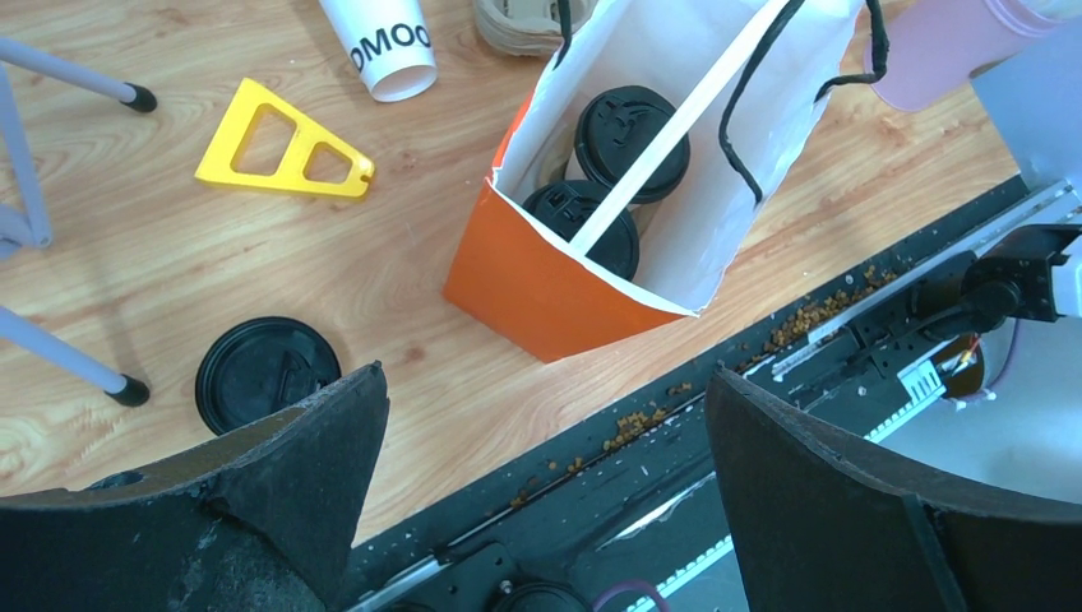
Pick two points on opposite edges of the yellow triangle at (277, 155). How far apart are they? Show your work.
Actual size ≈ 12.1 cm
Opposite edges: (219, 126), (358, 196)
Size in the image = √((358 − 219)² + (196 − 126)²) = 156 px
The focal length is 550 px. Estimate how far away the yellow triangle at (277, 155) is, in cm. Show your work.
Distance from the camera = focal length × actual size / size in the image = 550 × 12.1 / 156 = 42.7 cm
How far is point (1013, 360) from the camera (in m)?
0.617
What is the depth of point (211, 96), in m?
0.457
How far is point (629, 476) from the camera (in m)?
0.486
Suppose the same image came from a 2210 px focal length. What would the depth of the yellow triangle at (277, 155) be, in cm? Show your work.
Distance from the camera = focal length × actual size / size in the image = 2210 × 12.1 / 156 = 171.4 cm
